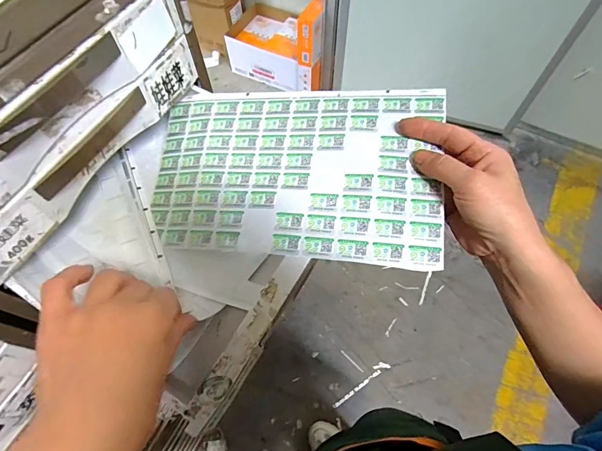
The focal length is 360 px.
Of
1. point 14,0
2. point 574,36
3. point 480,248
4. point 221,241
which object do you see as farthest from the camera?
point 574,36

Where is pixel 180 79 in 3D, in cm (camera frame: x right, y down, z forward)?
(-12.4, -15.1, 37.3)

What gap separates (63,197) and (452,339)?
1.433 metres

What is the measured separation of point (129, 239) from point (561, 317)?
0.377 meters

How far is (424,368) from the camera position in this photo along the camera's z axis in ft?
4.400

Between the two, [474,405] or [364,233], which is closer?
[364,233]

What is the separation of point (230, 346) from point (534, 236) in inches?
9.59

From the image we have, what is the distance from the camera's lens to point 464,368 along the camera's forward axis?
54.34 inches

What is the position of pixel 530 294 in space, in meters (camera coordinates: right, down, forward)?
(0.181, 0.055, 0.292)

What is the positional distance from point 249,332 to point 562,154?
219.6cm

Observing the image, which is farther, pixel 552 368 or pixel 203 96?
pixel 203 96

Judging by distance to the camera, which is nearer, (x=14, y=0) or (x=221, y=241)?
(x=14, y=0)

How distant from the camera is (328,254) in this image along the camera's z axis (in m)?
0.302

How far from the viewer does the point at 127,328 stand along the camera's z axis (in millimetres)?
196

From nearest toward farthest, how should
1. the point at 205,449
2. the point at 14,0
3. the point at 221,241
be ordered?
the point at 14,0 → the point at 221,241 → the point at 205,449

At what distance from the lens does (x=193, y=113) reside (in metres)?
0.388

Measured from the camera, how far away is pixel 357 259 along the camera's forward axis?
0.299 metres

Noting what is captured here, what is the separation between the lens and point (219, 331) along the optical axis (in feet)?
1.062

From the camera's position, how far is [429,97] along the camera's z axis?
0.338 metres

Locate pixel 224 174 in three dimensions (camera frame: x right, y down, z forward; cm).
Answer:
(-7.4, -4.9, 35.2)

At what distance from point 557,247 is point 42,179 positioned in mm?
1887

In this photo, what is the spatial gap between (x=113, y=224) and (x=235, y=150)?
140 mm

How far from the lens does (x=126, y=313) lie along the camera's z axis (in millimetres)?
199
